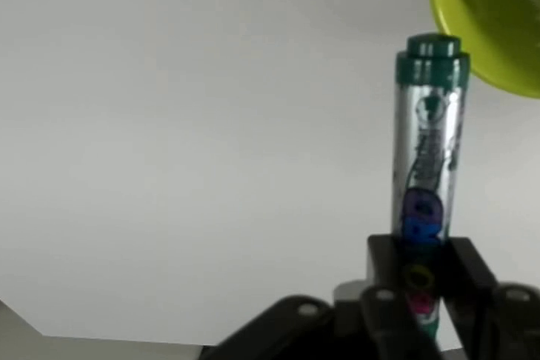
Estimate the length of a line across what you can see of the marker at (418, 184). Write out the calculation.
Real size ~ 1.7 cm
Edge pixels: (393, 184), (454, 186)
Size in pixels = sqrt((454 - 393)**2 + (186 - 184)**2) = 61 px
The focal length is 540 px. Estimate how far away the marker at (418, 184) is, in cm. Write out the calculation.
Distance = focal length * real size / size in pixels = 540 * 1.7 / 61 = 15.0 cm
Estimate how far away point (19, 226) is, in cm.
50.6
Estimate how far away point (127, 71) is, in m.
0.338
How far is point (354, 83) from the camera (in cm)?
31.2
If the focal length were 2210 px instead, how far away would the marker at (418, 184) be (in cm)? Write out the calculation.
Distance = focal length * real size / size in pixels = 2210 * 1.7 / 61 = 61.6 cm
